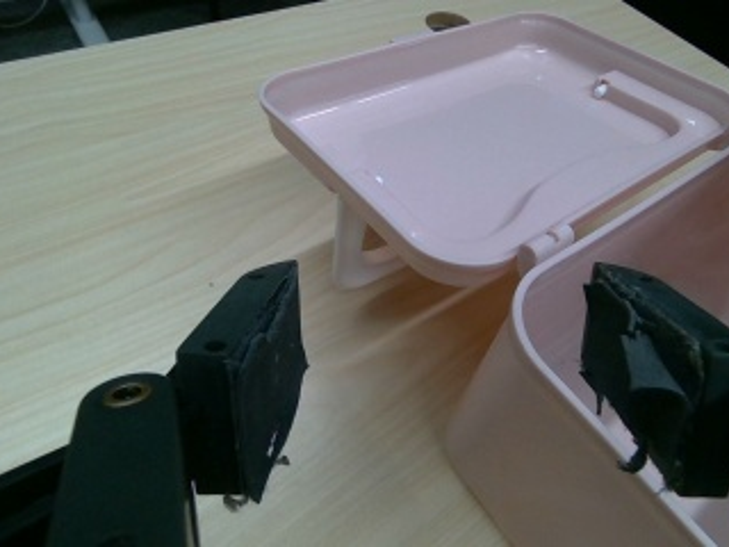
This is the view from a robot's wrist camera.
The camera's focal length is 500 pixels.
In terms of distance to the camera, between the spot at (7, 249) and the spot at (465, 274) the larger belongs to the spot at (7, 249).
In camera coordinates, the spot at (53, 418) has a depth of 245 mm.
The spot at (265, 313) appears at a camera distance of 85 mm.
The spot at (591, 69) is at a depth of 303 mm.
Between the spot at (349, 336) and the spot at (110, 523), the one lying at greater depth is the spot at (349, 336).
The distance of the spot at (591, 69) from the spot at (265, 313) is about 303 mm.
